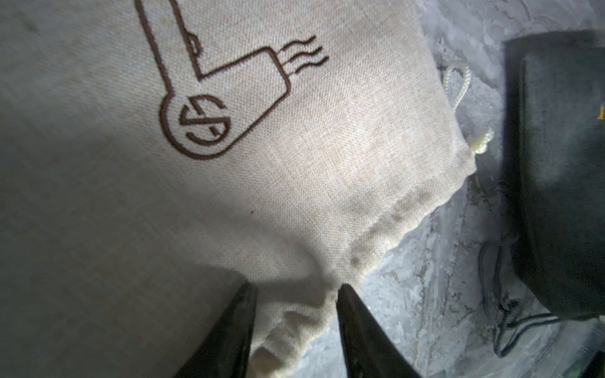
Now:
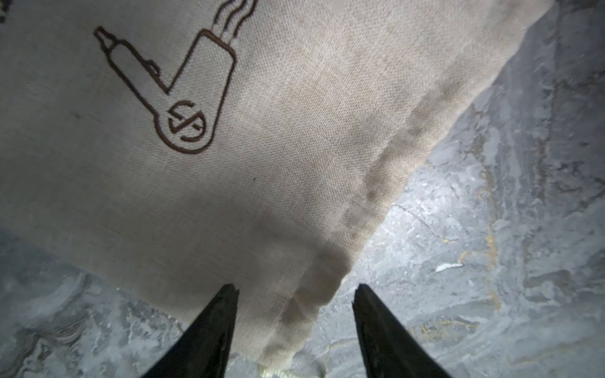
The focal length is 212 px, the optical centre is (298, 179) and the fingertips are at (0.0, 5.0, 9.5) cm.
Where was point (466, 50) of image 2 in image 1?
[439, 175]
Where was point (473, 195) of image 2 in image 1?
[414, 308]
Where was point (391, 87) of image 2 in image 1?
[388, 176]
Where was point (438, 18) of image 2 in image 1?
[432, 147]
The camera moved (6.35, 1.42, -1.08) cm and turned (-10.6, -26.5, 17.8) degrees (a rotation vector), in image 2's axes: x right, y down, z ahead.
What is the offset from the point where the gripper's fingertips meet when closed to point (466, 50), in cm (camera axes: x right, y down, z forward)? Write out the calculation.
Match in image 1: (439, 175)
Lens distortion: small
Corrected for the turn = (439, 175) rotated by (10.6, 26.5, -17.8) degrees = (658, 19)
Disparity in x = 658 − 466 = 192 px
Pixels from centre = 658 − 298 = 360 px
Depth = (focal length × move right − pixels from centre × move ahead) / disparity = (212 × 6.35 − 360 × (-1.08)) / 192 = (1346.2 − (-388.8)) / 192 = 1735 / 192 = 9.0 cm
Right of the camera ≈ 7.2 cm
Down from the camera ≈ -5.1 cm
Offset = (right, down, depth) − fingertips = (7.2, -5.1, 9.0) − (0.0, 5.0, 9.5) = (7.2, -10.1, -0.5) cm
Between the fingers? no
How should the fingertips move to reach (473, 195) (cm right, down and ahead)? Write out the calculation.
Match in image 1: (414, 308)
Lens distortion: small
Corrected for the turn = (414, 308) rotated by (10.6, 26.5, -17.8) degrees = (629, 237)
Disparity in x = 629 − 473 = 156 px
Pixels from centre = 629 − 298 = 331 px
Depth = (focal length × move right − pixels from centre × move ahead) / disparity = (212 × 6.35 − 331 × (-1.08)) / 156 = (1346.2 − (-357.48)) / 156 = 1703.68 / 156 = 10.9 cm
Right of the camera = (x − centre x) × depth / focal length = (473 − 298) × 10.9 / 212 = 9.0 cm
Down from the camera = (y − centre y) × depth / focal length = (195 − 179) × 10.9 / 212 = 0.8 cm
Offset = (right, down, depth) − fingertips = (9.0, 0.8, 10.9) − (0.0, 5.0, 9.5) = (9.0, -4.2, 1.4) cm
Between the fingers? no
